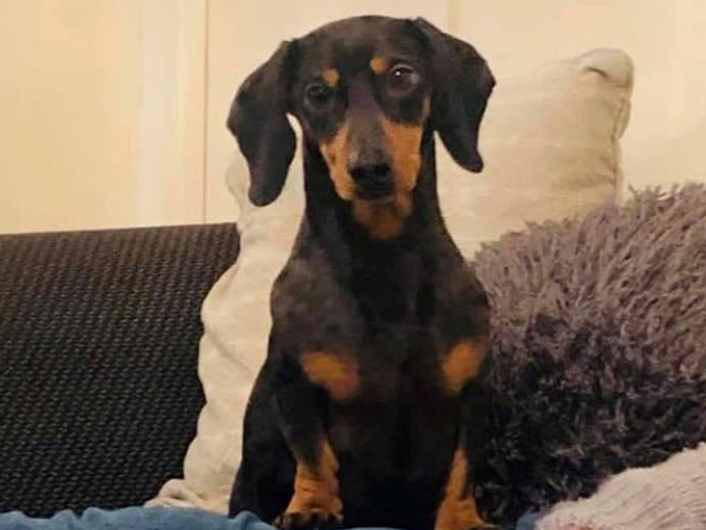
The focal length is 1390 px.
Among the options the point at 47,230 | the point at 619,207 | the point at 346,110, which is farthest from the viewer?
the point at 47,230

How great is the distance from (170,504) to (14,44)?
83cm

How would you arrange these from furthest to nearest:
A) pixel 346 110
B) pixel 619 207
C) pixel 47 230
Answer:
pixel 47 230 → pixel 619 207 → pixel 346 110

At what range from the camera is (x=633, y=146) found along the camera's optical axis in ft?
4.94

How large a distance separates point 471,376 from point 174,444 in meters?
0.46

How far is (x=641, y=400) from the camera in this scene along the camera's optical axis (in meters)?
0.94

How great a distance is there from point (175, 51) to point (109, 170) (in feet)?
0.61

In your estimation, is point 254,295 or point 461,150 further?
point 254,295

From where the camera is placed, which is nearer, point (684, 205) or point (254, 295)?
point (684, 205)

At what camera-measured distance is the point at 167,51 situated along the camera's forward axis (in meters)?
1.76

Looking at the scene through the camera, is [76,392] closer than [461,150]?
No

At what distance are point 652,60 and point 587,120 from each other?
12.9 inches

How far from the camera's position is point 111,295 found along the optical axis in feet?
4.42

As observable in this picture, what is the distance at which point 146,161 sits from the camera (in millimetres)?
1781

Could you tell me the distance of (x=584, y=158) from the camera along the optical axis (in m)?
1.21

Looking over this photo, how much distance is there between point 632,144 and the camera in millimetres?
1506

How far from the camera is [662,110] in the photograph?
1.50m

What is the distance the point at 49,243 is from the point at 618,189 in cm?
56

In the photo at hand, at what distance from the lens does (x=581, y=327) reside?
3.17ft

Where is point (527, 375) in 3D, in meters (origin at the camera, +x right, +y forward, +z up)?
(0.12, 0.99, -0.08)

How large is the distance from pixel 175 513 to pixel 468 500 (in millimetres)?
200

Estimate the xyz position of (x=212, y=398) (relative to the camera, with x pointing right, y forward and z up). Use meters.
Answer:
(-0.13, 1.24, -0.12)

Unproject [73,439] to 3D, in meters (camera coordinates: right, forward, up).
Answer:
(-0.26, 1.31, -0.16)
